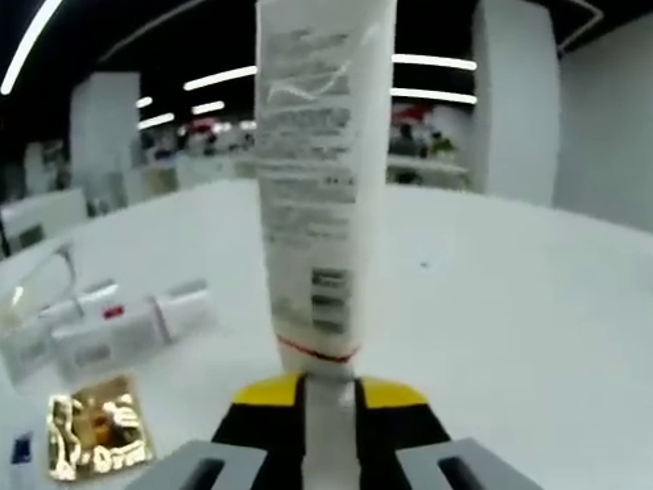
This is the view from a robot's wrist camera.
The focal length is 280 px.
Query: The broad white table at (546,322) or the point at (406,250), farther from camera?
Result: point at (406,250)
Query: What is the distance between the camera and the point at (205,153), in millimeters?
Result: 4559
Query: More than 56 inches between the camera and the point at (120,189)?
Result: yep
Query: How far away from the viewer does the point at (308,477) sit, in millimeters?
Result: 88
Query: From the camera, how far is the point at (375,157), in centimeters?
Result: 8.6
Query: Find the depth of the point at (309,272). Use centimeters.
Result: 9.8
